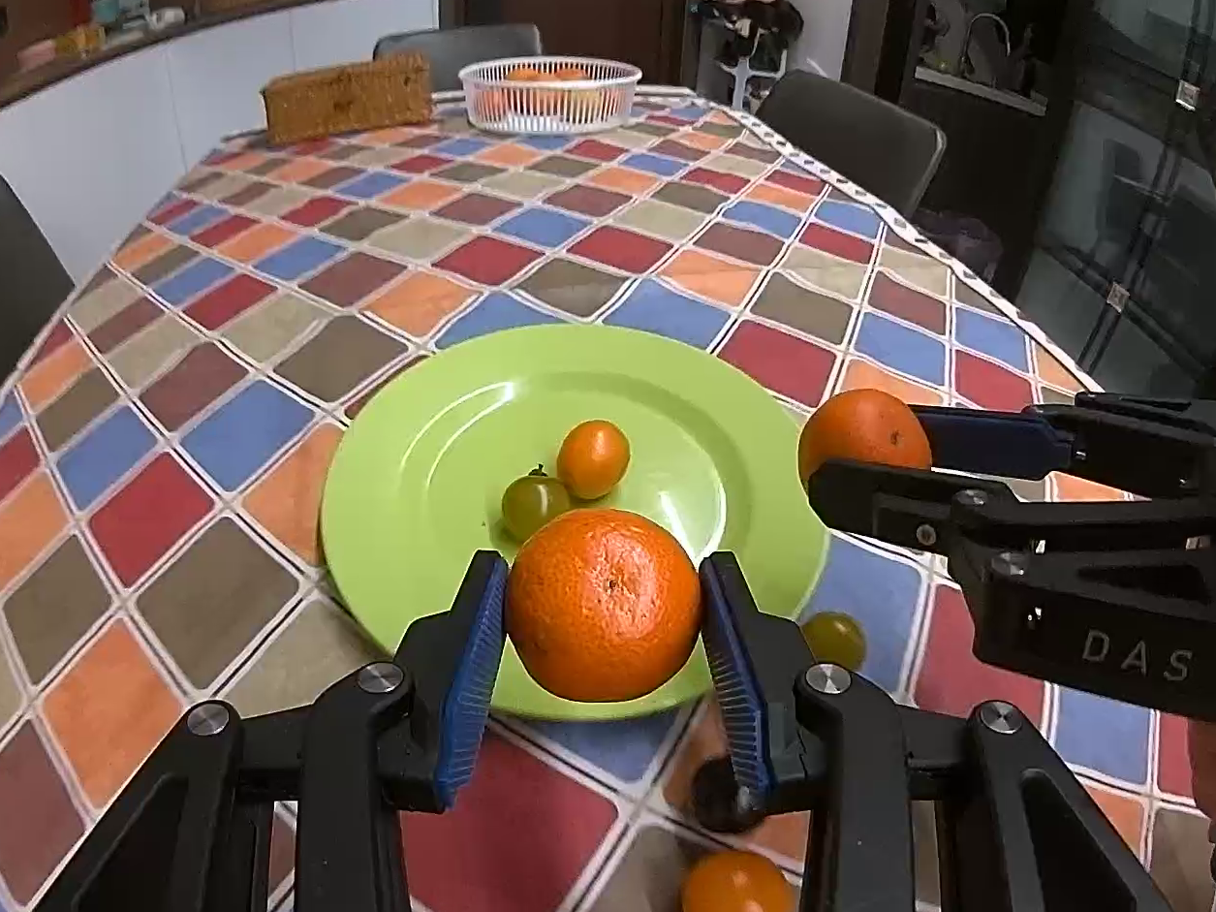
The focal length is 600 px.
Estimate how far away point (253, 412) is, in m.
0.300
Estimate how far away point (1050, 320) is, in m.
1.158
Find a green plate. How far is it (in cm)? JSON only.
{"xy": [423, 467], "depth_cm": 26.5}
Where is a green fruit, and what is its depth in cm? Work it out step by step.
Location: (537, 498)
Edges: (502, 522), (560, 480)
Apparent size = √((560 − 502)² + (522 − 480)²) = 72 px
Real size ≈ 2.9 cm
Distance from the camera = focal length × real size / apparent size = 600 × 2.9 / 72 = 24.2 cm
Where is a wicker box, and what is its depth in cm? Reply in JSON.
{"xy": [391, 91], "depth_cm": 73.3}
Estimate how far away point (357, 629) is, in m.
0.210
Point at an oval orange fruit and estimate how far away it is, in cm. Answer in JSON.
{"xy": [601, 585], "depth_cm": 10.3}
